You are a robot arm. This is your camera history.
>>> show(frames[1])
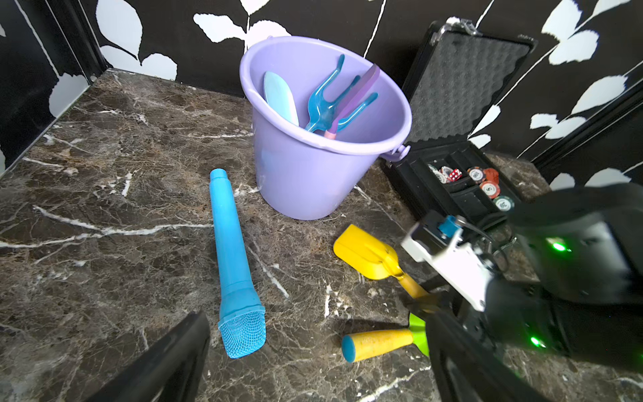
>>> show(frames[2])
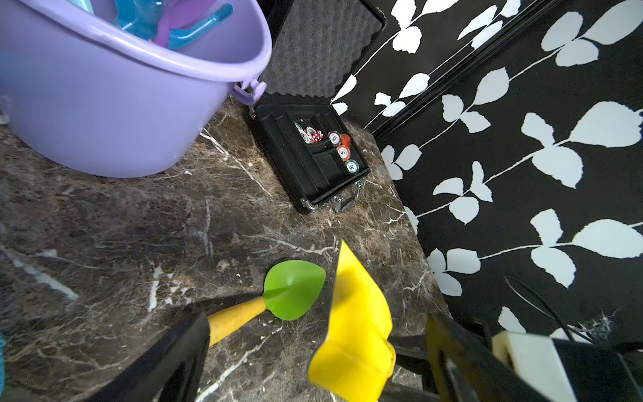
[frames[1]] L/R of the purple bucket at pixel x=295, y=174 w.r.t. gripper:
Left
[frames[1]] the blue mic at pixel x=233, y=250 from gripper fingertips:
20 cm
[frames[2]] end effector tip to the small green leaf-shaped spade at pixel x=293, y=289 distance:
24 cm
